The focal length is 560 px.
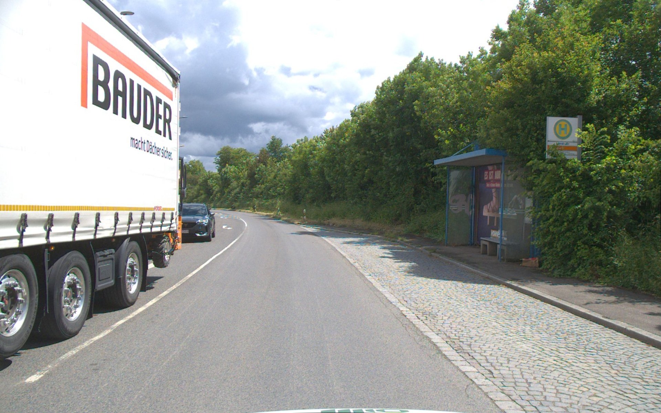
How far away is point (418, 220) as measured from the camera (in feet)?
86.1

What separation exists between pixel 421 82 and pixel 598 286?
18114 millimetres

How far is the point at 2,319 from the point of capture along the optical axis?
4.92m

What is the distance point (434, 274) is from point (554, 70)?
525cm

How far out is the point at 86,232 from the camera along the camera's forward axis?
258 inches

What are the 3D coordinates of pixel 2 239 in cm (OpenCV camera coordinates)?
(-290, 30, 485)

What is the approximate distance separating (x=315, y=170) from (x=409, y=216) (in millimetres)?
20734

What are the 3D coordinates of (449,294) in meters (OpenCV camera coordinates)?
(1.97, 1.51, 9.65)

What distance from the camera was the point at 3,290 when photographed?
4929 millimetres

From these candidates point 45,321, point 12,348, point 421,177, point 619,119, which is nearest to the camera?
point 12,348

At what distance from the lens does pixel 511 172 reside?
14111mm

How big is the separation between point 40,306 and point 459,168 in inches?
673

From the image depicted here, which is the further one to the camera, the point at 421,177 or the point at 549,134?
the point at 421,177

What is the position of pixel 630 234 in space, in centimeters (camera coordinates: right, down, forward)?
(625, 63, 1180)

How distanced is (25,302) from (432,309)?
5.33 metres

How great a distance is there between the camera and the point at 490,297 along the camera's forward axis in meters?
9.54

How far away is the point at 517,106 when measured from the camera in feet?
45.2

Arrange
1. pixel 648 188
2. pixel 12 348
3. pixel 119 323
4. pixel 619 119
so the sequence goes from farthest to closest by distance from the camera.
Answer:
pixel 619 119 → pixel 648 188 → pixel 119 323 → pixel 12 348

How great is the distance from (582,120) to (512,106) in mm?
2524

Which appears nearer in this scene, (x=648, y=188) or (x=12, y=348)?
(x=12, y=348)

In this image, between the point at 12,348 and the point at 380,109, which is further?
the point at 380,109

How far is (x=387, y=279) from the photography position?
11553mm

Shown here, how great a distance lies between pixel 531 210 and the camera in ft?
42.5
